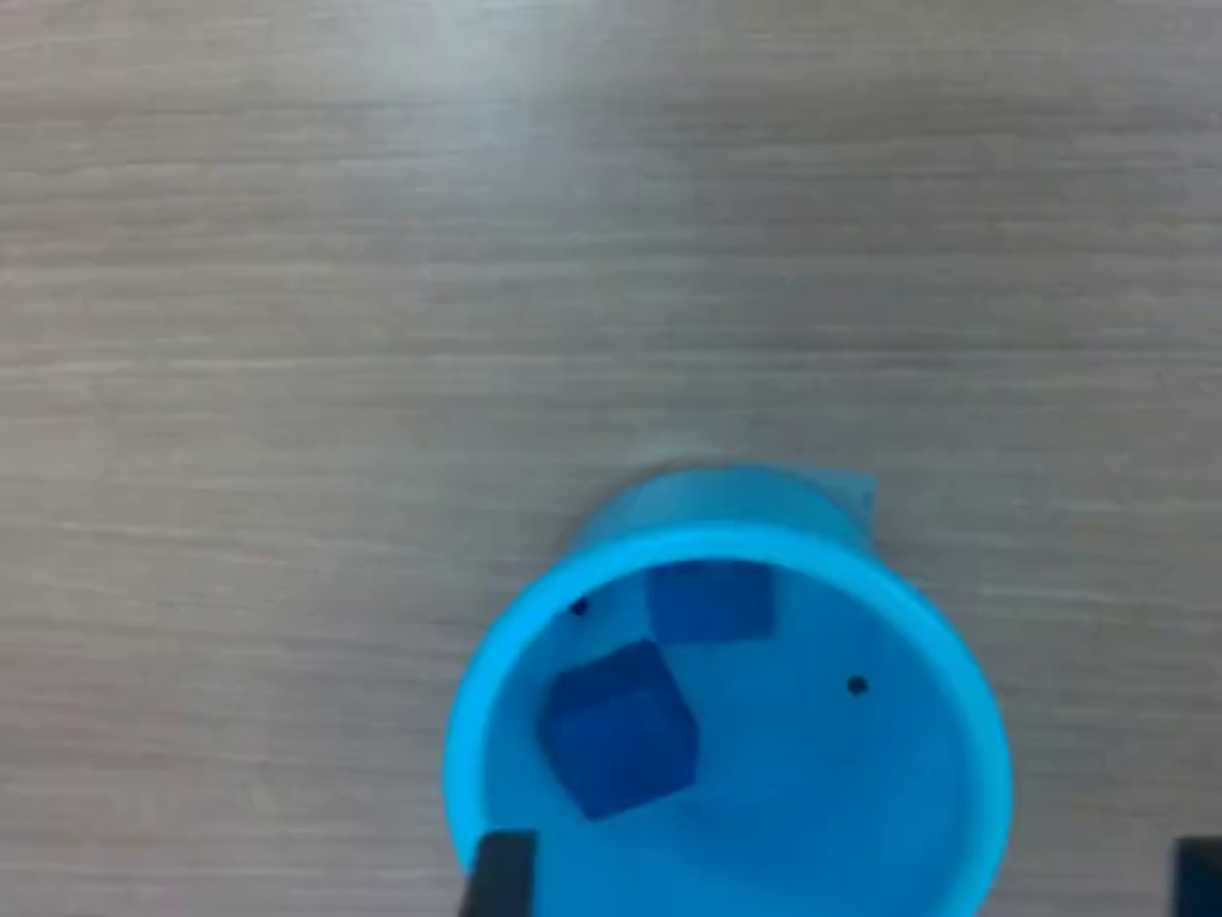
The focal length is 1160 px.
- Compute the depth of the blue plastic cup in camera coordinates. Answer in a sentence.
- The blue plastic cup sits 26.5 centimeters from the camera.
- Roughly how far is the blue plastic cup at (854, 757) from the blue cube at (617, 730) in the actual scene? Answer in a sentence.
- The vector from the blue plastic cup at (854, 757) to the blue cube at (617, 730) has a length of 5.7 centimeters.
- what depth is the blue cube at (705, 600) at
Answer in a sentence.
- The depth of the blue cube at (705, 600) is 25.0 centimeters.
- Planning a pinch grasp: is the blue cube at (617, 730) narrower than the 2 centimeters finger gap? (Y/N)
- N
